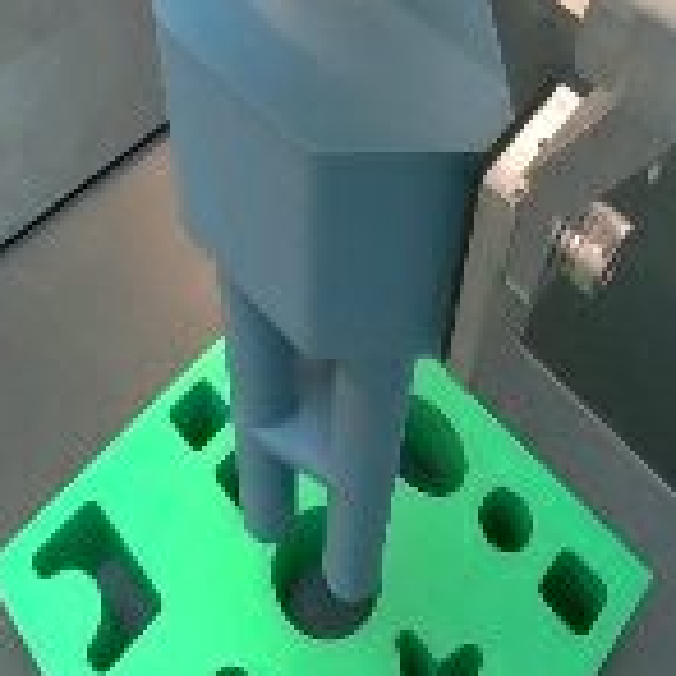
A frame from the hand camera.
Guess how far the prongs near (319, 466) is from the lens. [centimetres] 19.2 centimetres
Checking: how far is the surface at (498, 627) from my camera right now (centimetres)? 33.3 centimetres
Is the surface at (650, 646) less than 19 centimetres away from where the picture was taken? No
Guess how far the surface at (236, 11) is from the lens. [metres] 0.135 metres
